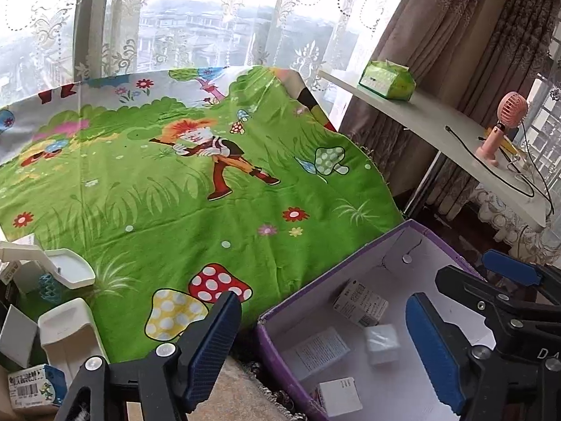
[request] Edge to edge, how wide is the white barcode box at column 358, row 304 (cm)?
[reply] 6.8
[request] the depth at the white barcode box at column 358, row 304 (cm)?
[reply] 37.3
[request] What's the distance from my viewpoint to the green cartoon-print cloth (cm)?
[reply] 34.8
